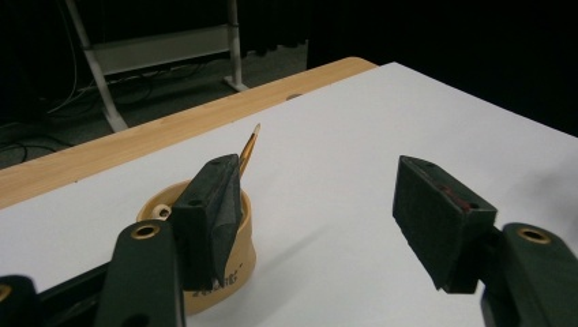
farther of the spot at 131,66 and the spot at 251,127 = spot at 131,66
the spot at 312,59 depth (mm) = 1523
the spot at 143,115 distance to camera (mm) = 1610
the spot at 345,115 vs the spot at 368,154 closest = spot at 368,154
point-to-point distance the spot at 368,154–the spot at 312,59 (mm) = 1253
range to the spot at 321,70 (mm) = 622
